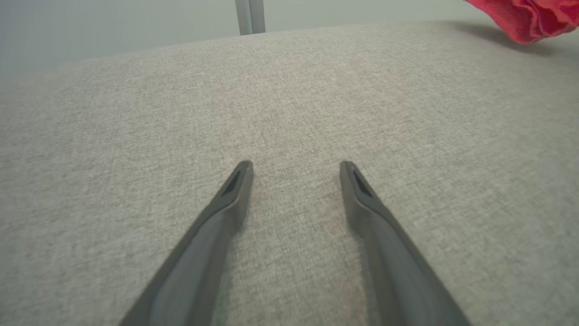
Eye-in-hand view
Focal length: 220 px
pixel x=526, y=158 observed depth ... 4.4 in
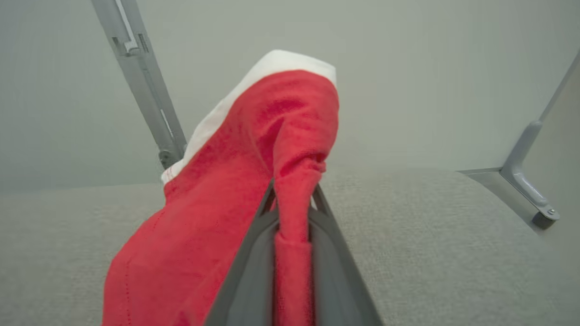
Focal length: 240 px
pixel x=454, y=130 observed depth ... 25.3 in
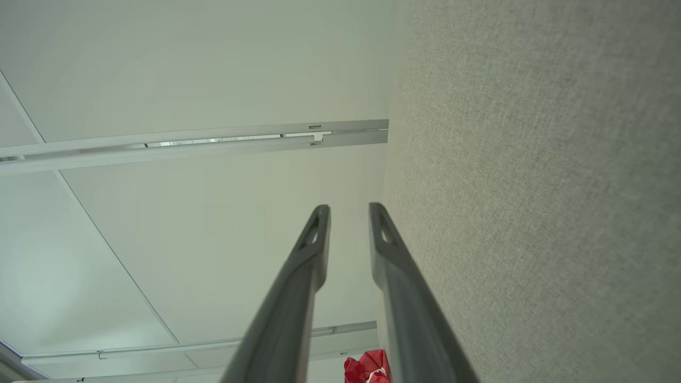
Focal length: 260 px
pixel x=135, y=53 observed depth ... 23.9 in
